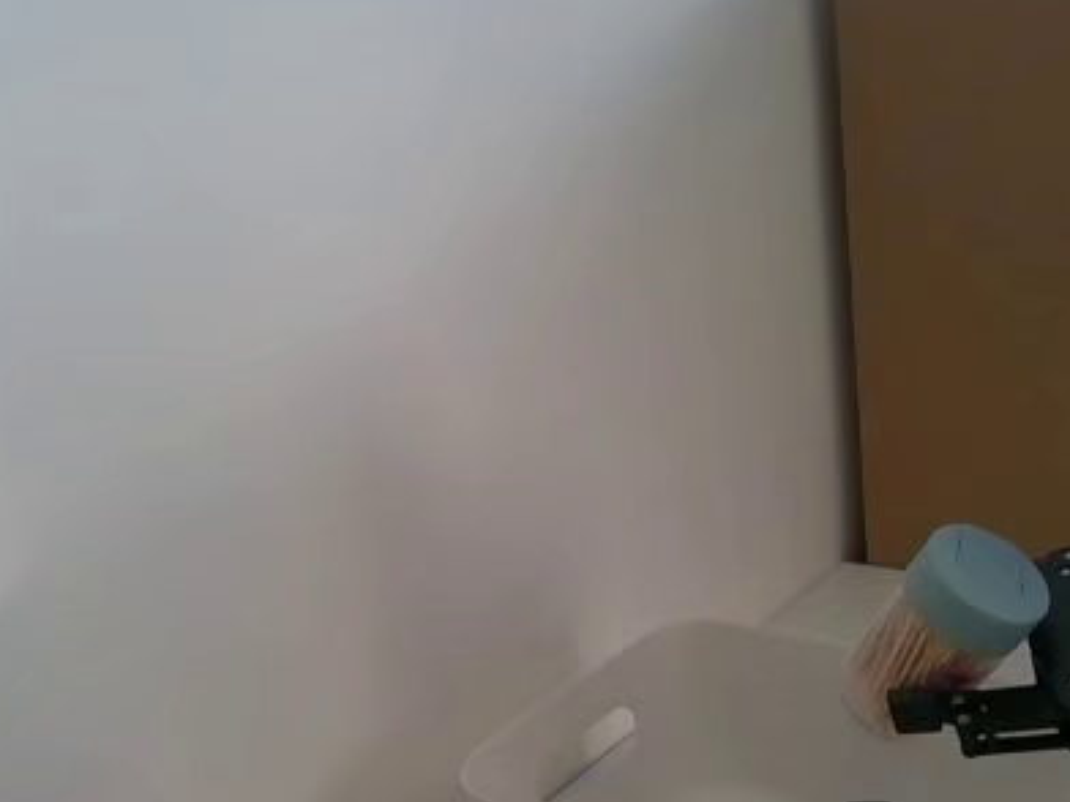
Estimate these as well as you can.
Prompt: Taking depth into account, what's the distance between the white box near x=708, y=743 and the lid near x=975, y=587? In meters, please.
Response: 0.277

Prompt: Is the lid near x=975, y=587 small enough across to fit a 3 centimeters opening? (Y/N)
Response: N.

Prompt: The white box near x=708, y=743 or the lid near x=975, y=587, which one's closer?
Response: lid

